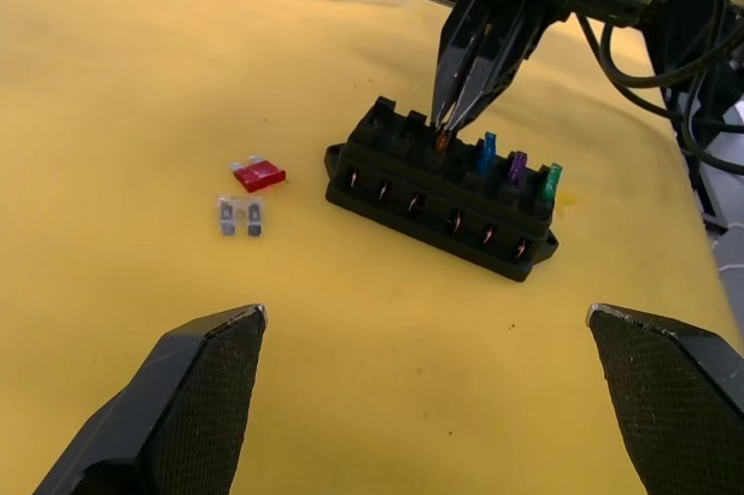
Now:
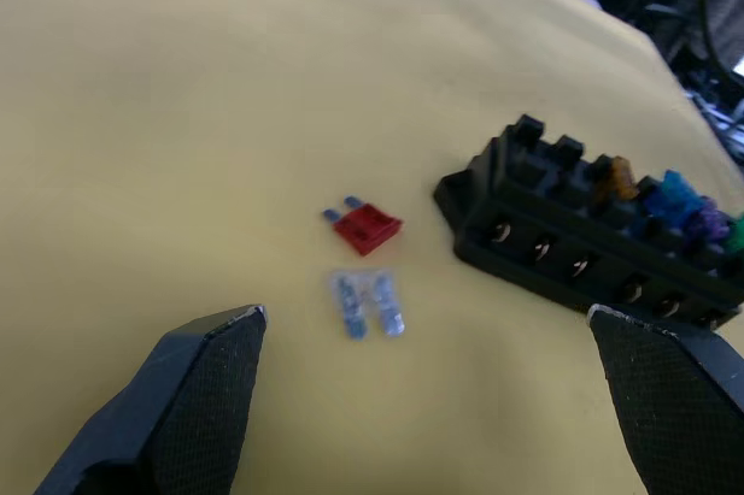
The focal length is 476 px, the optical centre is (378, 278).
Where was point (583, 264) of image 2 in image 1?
[413, 201]
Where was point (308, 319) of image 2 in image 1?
[194, 224]
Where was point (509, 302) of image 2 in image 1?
[360, 229]
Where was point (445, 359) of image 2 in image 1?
[286, 255]
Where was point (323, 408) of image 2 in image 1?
[185, 271]
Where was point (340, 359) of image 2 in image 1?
[208, 247]
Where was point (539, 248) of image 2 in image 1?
[378, 188]
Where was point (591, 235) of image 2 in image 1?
[412, 176]
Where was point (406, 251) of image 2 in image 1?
[287, 191]
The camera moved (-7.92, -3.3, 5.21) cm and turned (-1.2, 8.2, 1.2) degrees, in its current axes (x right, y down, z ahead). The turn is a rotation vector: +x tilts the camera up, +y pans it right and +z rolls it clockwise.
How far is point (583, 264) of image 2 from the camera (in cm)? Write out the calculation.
Match in image 1: (413, 201)
Lens distortion: small
Without the rotation = (413, 201) rotated by (1.2, -8.2, -1.2) degrees = (343, 191)
Parallax in x = 343 − 583 = -240 px
Pixels from centre = 343 − 378 = -35 px
Depth = (focal length × move right − pixels from centre × move ahead) ÷ parallax = (476 × (-7.92) − (-35) × 5.21) ÷ (-240) = (-3769.92 − (-182.35)) ÷ (-240) = -3587.57 ÷ (-240) = 14.9 cm
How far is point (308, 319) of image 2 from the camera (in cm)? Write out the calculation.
Match in image 1: (194, 224)
Lens distortion: small
Without the rotation = (194, 224) rotated by (1.2, -8.2, -1.2) degrees = (109, 215)
Parallax in x = 109 − 308 = -199 px
Pixels from centre = 109 − 378 = -269 px
Depth = (focal length × move right − pixels from centre × move ahead) ÷ parallax = (476 × (-7.92) − (-269) × 5.21) ÷ (-199) = (-3769.92 − (-1401.49)) ÷ (-199) = -2368.43 ÷ (-199) = 11.9 cm
